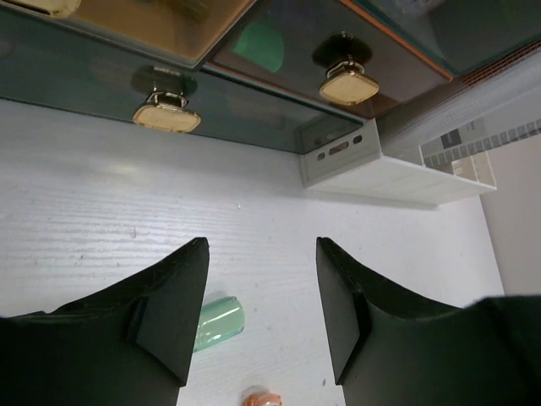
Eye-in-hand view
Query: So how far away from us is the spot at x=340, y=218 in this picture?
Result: 36.3 centimetres
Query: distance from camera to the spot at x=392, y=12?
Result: 16.1 centimetres
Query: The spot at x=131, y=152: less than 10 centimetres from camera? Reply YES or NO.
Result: NO
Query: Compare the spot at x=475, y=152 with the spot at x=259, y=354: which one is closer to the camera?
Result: the spot at x=259, y=354
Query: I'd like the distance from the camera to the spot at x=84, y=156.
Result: 20.5 centimetres
